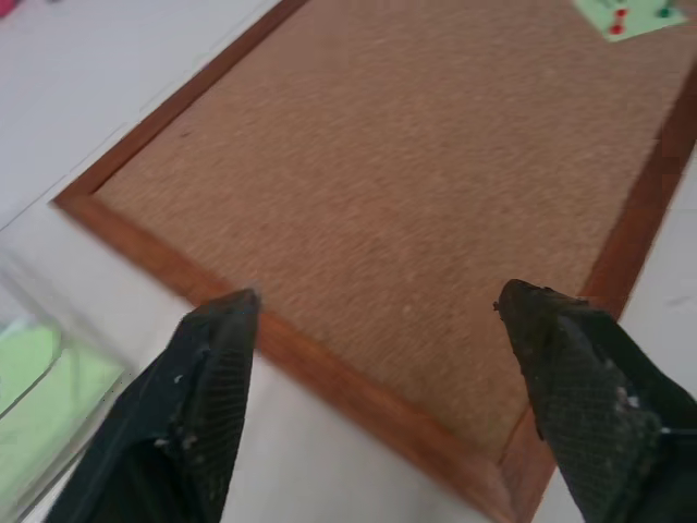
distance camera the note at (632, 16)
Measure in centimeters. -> That's 27.3 cm.
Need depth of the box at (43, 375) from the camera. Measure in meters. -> Roughly 0.208 m.
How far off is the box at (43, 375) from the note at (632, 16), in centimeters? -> It's about 40.5 cm.
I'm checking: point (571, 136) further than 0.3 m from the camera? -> nope
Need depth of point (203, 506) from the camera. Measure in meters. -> Approximately 0.064 m.
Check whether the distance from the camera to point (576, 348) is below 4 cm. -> nope
